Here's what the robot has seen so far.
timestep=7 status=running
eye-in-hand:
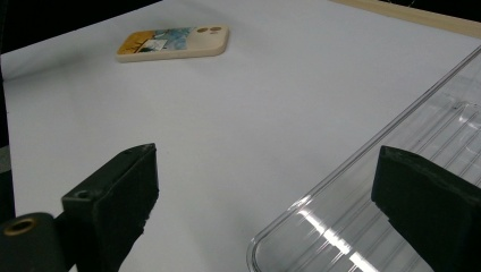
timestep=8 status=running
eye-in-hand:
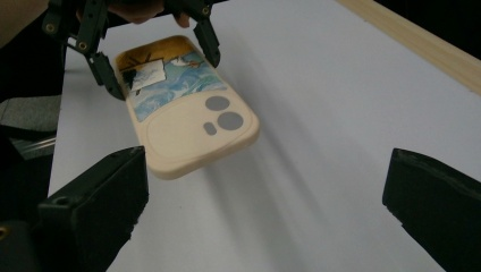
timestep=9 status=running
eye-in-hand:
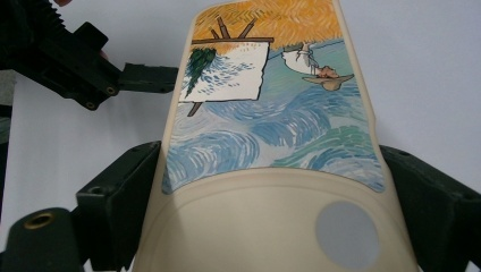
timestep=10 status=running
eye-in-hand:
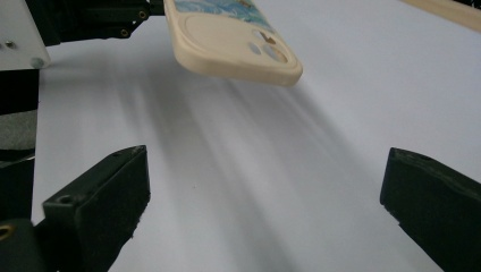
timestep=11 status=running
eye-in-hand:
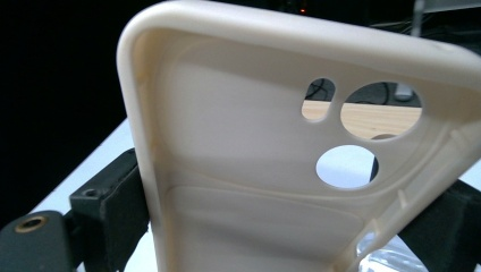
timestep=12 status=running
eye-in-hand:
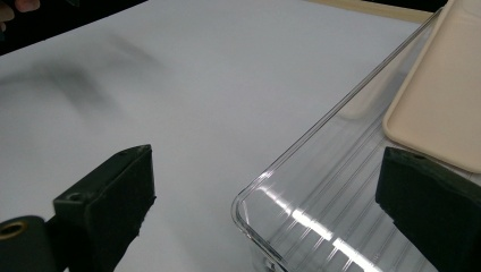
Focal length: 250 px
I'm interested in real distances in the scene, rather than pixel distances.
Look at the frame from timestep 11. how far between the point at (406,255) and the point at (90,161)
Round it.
The actual distance between the point at (406,255) and the point at (90,161) is close to 0.56m.

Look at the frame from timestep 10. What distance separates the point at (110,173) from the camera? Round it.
In camera coordinates, the point at (110,173) has a depth of 0.07m.

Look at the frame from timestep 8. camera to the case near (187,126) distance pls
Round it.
The z-distance from the camera to the case near (187,126) is 0.17m.

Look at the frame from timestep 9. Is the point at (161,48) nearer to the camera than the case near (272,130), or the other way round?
Of the case near (272,130) and the point at (161,48), the camera is closer to the case near (272,130).

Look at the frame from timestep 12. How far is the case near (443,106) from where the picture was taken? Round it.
The range from the camera to the case near (443,106) is 0.21m.

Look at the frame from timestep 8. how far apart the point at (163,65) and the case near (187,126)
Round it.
The distance of the point at (163,65) from the case near (187,126) is about 0.09m.

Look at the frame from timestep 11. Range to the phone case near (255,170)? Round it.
Seen from the camera, the phone case near (255,170) lies at a depth of 0.08m.

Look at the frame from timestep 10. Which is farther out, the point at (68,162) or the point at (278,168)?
Of the point at (68,162) and the point at (278,168), the one sitting further away is the point at (68,162).

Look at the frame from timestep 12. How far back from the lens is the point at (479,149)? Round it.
From where the picture was taken, the point at (479,149) is about 0.19m away.

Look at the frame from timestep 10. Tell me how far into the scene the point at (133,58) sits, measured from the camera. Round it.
The point at (133,58) sits 0.35m from the camera.

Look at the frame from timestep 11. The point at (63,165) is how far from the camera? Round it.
The point at (63,165) lies at roughly 0.60m from the camera.

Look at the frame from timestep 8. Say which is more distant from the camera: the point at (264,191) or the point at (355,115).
Of the pair the point at (264,191) and the point at (355,115), the one farther out is the point at (355,115).

